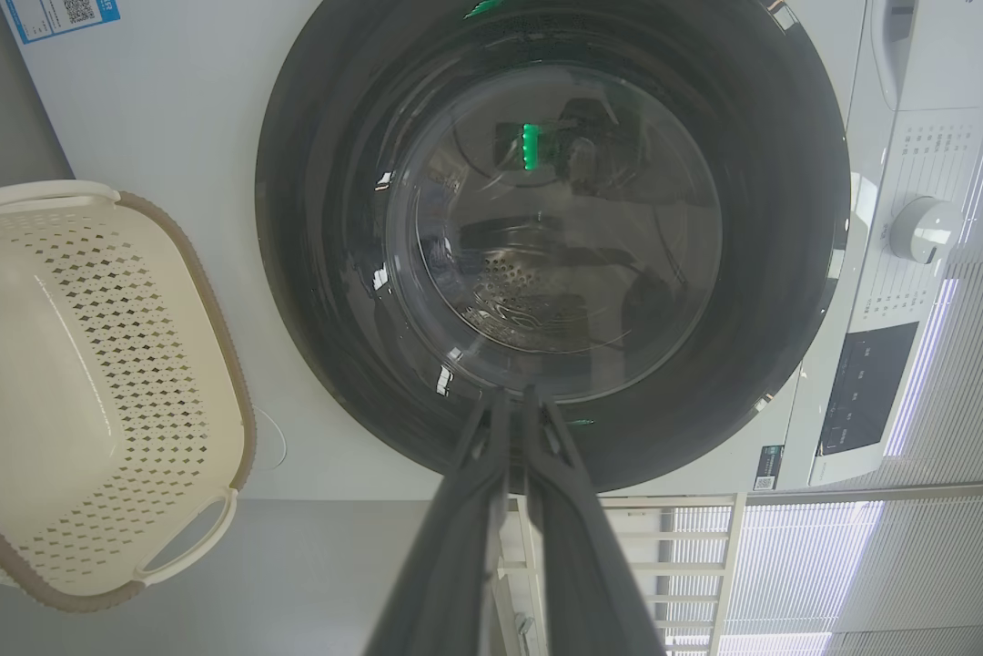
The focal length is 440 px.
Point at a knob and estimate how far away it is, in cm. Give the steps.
Position in the image: (926, 226)
Opposite edges: (915, 261), (936, 199)
Size in pixels = √((936 − 915)² + (261 − 199)²) = 65 px
Real size ≈ 5.8 cm
Depth = focal length × real size ÷ size in pixels = 440 × 5.8 ÷ 65 = 39.3 cm
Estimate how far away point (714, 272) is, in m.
0.39
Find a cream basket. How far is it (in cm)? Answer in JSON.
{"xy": [101, 411], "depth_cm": 43.2}
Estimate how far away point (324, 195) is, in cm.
35.9
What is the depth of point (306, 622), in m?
0.76
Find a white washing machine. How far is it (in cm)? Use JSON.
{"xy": [157, 69], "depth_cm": 34.9}
